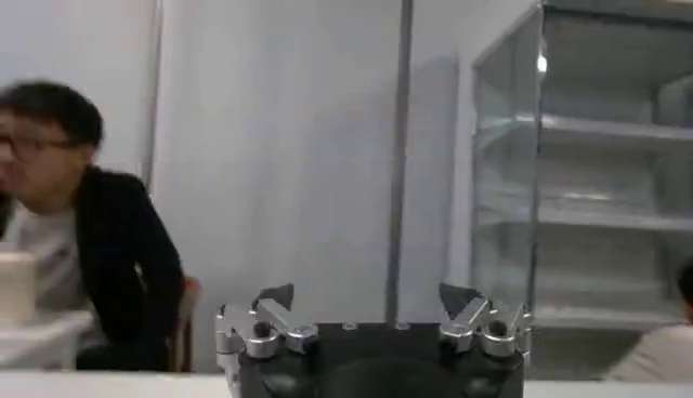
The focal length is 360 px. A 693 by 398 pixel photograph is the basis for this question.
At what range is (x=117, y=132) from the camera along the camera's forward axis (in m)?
1.766

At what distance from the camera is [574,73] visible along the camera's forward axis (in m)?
1.653

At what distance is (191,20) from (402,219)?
4.952 ft

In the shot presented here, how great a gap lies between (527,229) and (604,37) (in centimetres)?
85.3

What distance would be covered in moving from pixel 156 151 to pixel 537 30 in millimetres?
1736

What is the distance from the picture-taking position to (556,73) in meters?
1.650

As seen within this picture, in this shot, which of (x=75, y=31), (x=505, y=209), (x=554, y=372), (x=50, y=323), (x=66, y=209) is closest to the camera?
(x=50, y=323)

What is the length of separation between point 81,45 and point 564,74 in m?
2.362

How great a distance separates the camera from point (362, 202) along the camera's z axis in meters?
1.869

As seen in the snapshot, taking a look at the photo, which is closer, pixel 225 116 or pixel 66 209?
pixel 66 209

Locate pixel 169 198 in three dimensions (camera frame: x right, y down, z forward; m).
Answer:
(-0.886, -0.026, 1.771)

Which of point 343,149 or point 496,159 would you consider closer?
point 496,159

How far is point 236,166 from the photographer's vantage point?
5.956 feet

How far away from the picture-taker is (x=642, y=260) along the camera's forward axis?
1.682m

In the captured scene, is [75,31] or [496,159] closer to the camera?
[496,159]

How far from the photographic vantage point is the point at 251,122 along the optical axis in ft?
6.031

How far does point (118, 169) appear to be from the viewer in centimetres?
174.7

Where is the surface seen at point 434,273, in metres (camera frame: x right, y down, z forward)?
(0.458, 0.365, 1.876)

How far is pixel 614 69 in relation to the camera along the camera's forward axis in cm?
161.0

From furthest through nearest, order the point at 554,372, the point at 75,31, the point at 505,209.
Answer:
the point at 75,31
the point at 554,372
the point at 505,209

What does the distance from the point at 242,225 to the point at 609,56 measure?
1816 millimetres

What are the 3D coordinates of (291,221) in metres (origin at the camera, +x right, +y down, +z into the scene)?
(-0.284, 0.090, 1.827)

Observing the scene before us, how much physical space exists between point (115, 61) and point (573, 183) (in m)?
2.355
